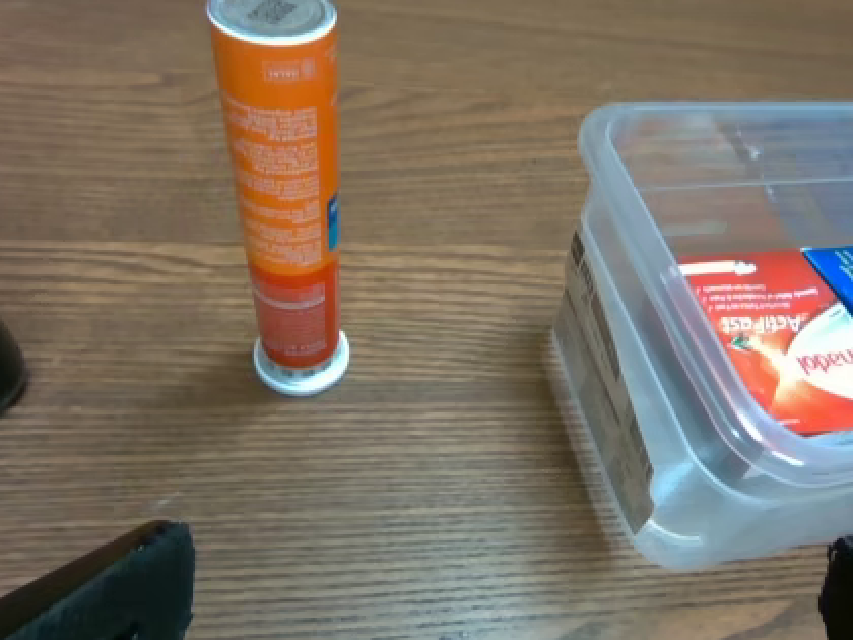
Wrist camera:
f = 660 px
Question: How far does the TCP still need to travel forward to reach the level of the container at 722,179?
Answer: About 18.9 cm

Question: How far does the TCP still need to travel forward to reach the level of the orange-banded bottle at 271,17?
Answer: About 8.5 cm

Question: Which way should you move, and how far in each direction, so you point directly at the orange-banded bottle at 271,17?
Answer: Left: 5.0 cm; up: 7.0 cm

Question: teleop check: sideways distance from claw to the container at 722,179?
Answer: Right: 8.6 cm

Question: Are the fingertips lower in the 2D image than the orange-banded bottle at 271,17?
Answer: Yes

